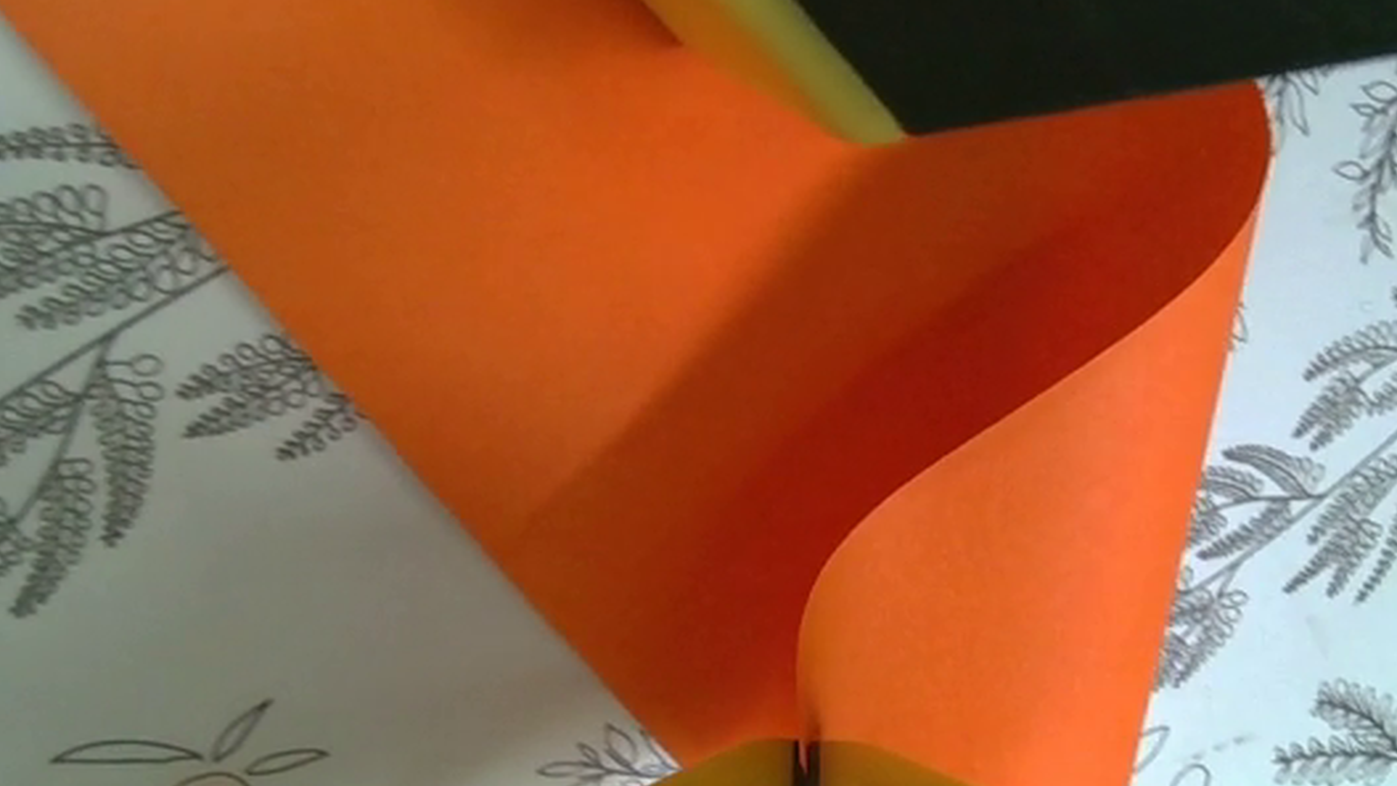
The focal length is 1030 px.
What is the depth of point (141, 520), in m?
0.09
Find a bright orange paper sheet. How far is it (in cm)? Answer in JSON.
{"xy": [705, 353], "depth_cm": 10.8}
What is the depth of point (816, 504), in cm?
11.2
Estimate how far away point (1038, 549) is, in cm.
10.5
